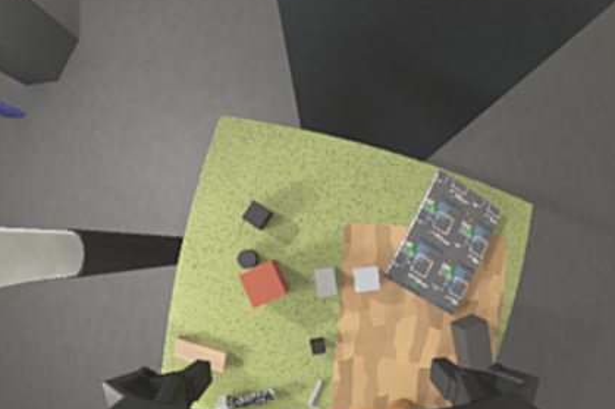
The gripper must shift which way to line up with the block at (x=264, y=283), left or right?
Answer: Left.
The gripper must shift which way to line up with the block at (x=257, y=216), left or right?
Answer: Left.
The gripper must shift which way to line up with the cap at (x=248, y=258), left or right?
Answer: Left.
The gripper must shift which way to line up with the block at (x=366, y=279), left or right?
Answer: Right.
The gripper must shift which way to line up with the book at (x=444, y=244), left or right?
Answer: Right.
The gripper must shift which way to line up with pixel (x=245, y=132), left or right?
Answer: Left.
